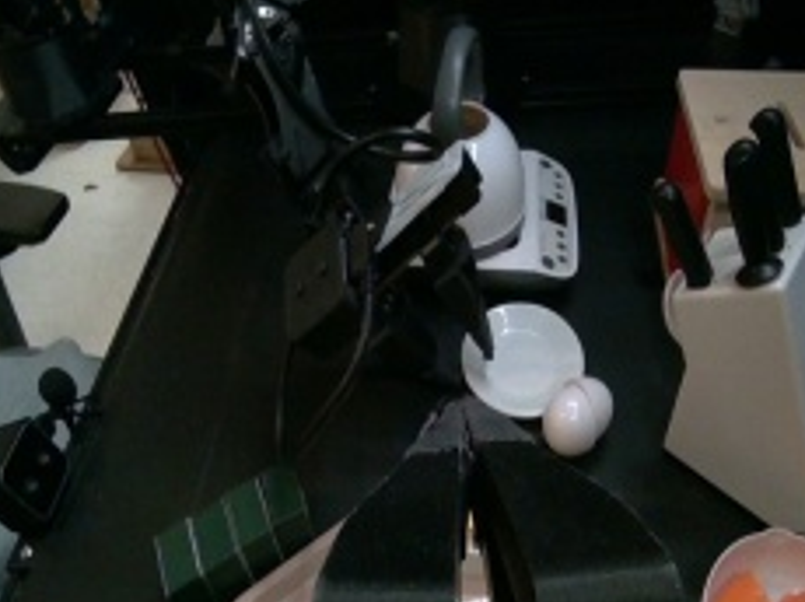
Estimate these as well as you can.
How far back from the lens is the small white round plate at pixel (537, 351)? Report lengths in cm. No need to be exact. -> 45 cm
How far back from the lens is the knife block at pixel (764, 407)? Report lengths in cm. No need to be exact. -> 32 cm
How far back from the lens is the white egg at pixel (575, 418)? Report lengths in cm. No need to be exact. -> 38 cm
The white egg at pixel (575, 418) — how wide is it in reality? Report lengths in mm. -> 46 mm
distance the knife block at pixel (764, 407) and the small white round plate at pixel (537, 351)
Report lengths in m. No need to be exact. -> 0.17 m
